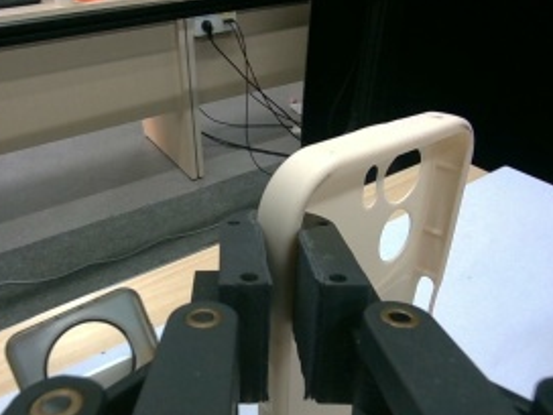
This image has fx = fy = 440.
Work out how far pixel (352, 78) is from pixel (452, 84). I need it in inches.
14.1 inches
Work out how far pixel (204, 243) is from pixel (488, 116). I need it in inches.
38.1 inches
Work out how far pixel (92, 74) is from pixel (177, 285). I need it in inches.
48.5 inches
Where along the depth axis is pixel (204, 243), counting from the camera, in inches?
61.7 inches
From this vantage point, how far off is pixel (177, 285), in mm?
484 millimeters
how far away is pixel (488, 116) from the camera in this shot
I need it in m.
1.266 meters
